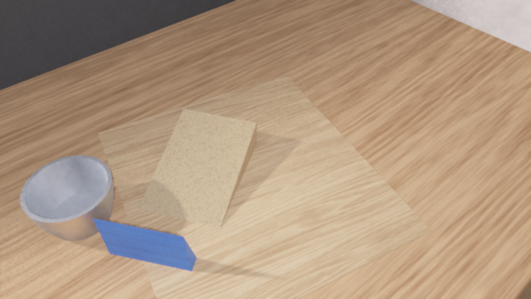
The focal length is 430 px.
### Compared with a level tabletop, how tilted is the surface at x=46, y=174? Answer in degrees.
About 83°

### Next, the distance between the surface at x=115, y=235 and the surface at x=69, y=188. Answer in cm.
About 13.2 cm

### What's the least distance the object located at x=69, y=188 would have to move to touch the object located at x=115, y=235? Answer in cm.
About 2.1 cm

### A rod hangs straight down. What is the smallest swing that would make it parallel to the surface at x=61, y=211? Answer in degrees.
About 90°

